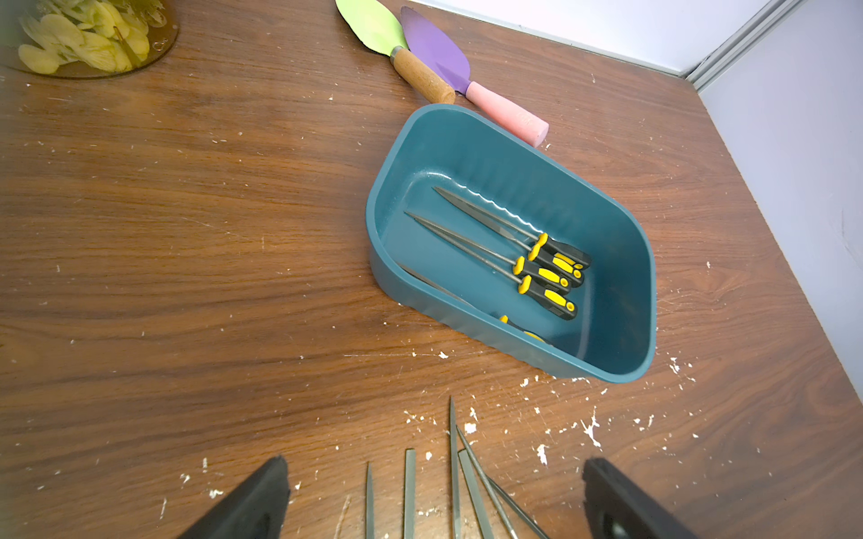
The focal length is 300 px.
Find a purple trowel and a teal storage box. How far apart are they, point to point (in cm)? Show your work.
Purple trowel: at (429, 43), depth ≈ 35.6 cm
Teal storage box: at (451, 150), depth ≈ 27.2 cm
Offset in the image plane ≈ 15.7 cm
Depth offset = 35.6 − 27.2 = 8.4 cm
Total distance = √(offset in the image plane² + depth offset²) = √(15.7² + 8.4²) = 17.8 cm
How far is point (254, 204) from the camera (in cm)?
24.1
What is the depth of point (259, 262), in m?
0.228
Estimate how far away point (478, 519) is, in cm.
22.1
